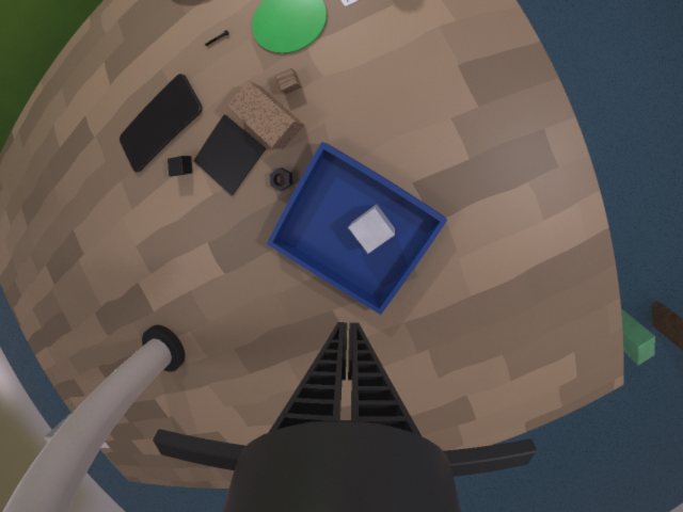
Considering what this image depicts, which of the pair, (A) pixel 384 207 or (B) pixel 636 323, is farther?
(B) pixel 636 323

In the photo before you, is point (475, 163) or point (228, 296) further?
point (228, 296)

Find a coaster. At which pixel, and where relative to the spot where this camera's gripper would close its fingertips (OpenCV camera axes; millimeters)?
[288,24], offset (-71, -334, 194)

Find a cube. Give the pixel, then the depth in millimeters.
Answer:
[371,228], 367 millimeters

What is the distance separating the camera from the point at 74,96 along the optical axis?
1.394 feet

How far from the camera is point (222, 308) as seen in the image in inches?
18.93

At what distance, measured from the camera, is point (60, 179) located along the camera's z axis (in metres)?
0.478

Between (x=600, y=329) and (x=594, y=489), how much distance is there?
2.356 meters

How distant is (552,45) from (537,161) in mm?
1030

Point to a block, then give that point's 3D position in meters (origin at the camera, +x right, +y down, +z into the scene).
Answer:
[288,81], at (-0.063, -0.208, 0.352)

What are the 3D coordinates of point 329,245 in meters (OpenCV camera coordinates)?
(-0.016, -0.013, 0.421)

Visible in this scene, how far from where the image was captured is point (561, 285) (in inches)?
15.14

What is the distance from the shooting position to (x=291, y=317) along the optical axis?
0.463 metres

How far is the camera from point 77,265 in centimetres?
52.5

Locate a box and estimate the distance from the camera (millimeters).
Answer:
(265, 115), 349 millimeters

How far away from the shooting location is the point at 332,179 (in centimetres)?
39.7

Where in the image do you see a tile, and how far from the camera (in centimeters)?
[228,155], 40.8 centimeters

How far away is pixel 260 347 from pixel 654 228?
161.1cm

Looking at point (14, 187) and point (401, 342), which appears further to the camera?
point (14, 187)

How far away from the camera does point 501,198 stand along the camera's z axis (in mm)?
371

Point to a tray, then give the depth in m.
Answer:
[330, 239], 0.418 m

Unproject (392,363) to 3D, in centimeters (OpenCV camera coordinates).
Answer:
(7.4, 15.6, 45.8)

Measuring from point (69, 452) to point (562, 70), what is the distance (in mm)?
1595
